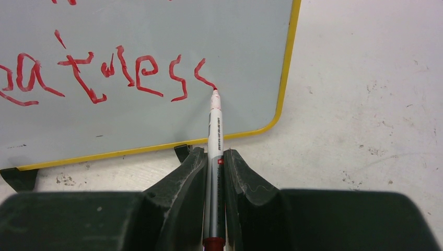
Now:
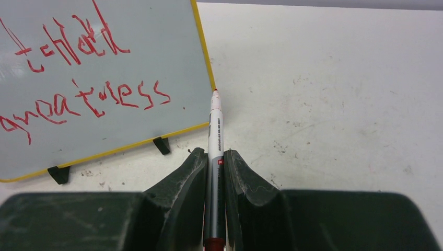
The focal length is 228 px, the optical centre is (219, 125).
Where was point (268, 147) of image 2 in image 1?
[335, 179]
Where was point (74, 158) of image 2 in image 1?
[47, 158]
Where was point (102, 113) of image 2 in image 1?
[102, 97]
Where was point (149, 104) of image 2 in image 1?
[181, 94]
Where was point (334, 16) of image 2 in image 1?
[416, 10]
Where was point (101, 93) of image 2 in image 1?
[106, 65]
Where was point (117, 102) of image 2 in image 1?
[130, 84]
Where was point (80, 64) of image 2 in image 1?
[74, 4]
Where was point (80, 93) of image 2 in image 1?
[68, 59]
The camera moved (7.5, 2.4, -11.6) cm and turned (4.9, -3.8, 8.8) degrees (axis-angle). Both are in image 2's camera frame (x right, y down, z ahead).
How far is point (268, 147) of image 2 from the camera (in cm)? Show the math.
Same point in image 1: (335, 179)
Lens distortion: small
Without the rotation = (335, 179) rotated by (-4.9, 3.8, -8.8) degrees = (366, 182)
Parallax in x = 366 - 268 = 98 px
Pixels from centre = 366 - 219 = 147 px
Depth = (focal length * move right - pixels from centre * move ahead) / parallax = (228 * 7.5 - 147 * (-11.6)) / 98 = (1710 - (-1705.2)) / 98 = 3415.2 / 98 = 34.8 cm
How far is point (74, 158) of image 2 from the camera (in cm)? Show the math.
Same point in image 1: (47, 158)
Lens distortion: small
Without the rotation = (47, 158) rotated by (-4.9, 3.8, -8.8) degrees = (75, 201)
Parallax in y = 201 - 158 = 43 px
Pixels from centre = 201 - 125 = 76 px
Depth = (focal length * move down - pixels from centre * move ahead) / parallax = (228 * 2.4 - 76 * (-11.6)) / 43 = (547.2 - (-881.6)) / 43 = 1428.8 / 43 = 33.2 cm
